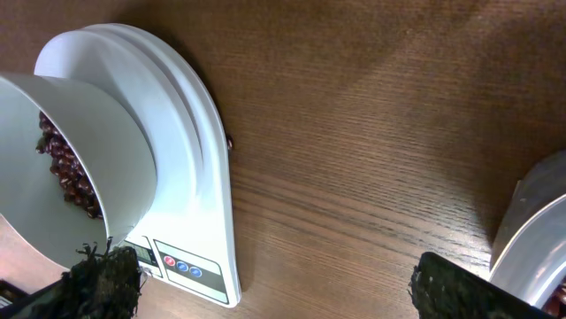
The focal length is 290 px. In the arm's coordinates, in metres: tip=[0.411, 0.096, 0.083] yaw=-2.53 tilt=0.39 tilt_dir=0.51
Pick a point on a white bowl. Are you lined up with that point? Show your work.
White bowl: at (80, 151)
Where the gripper would land: (338, 164)
Offset right in the picture ≈ -0.099 m
Offset up in the picture ≈ 0.023 m
Picture right, in the arm's axes = (cos(yaw), sin(yaw)) = (cos(-2.53), sin(-2.53)) = (-0.819, -0.574)
Picture up, in the arm's axes = (-sin(yaw), cos(yaw)) = (0.574, -0.819)
Move = offset right × picture right + offset up × picture up = -0.099 × (-0.819, -0.574) + 0.023 × (0.574, -0.819) = (0.094, 0.038) m
Target = tip + move = (0.411, 0.096) + (0.094, 0.038) = (0.505, 0.134) m
Distance to move = √(0.094² + 0.038²) = 0.101 m
Lined up (within 0.02 m)? 0.101 ≥ 0.02, so no
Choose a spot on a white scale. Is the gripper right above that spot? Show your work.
White scale: at (208, 204)
Where the gripper would land: (338, 164)
Offset right in the picture ≈ -0.081 m
Offset up in the picture ≈ -0.034 m
Picture right, in the arm's axes = (cos(yaw), sin(yaw)) = (cos(-2.53), sin(-2.53)) = (-0.819, -0.574)
Picture up, in the arm's axes = (-sin(yaw), cos(yaw)) = (0.574, -0.819)
Move = offset right × picture right + offset up × picture up = -0.081 × (-0.819, -0.574) + (-0.034) × (0.574, -0.819) = (0.047, 0.074) m
Target = tip + move = (0.411, 0.096) + (0.047, 0.074) = (0.458, 0.170) m
Distance to move = √(0.047² + 0.074²) = 0.088 m
Lined up (within 0.02 m)? 0.088 ≥ 0.02, so no
